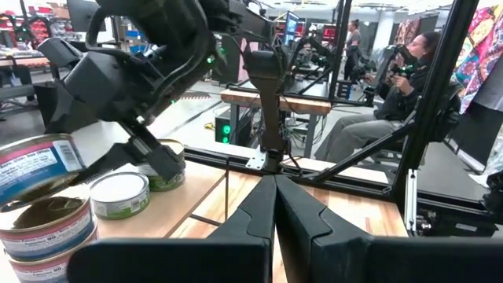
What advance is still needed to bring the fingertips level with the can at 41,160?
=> Roughly 9.9 centimeters.
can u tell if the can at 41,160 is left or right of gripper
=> Left, no doubt.
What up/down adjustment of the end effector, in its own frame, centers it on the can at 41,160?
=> It's 3.1 centimeters down in the gripper's frame.
